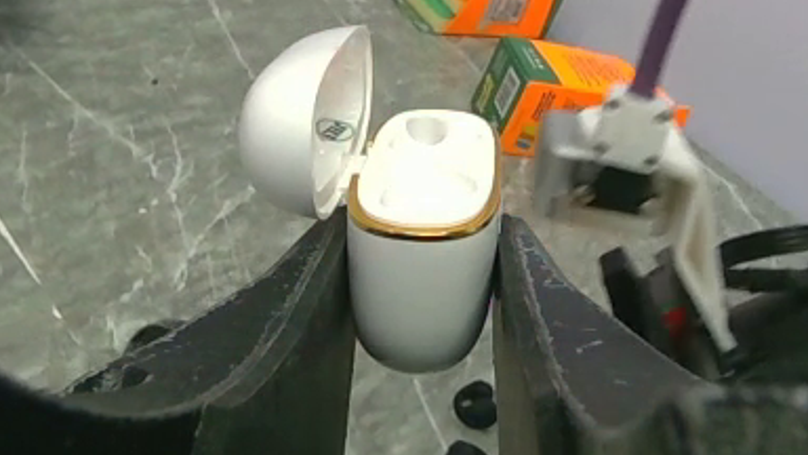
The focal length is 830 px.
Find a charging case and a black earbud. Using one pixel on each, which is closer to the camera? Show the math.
Charging case: at (417, 188), depth ≈ 12.2 cm
Black earbud: at (474, 405), depth ≈ 42.1 cm
Depths: 12.2 < 42.1
Closer: charging case
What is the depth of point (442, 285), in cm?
11.6
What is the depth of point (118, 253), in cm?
42.5
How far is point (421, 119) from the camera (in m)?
0.142
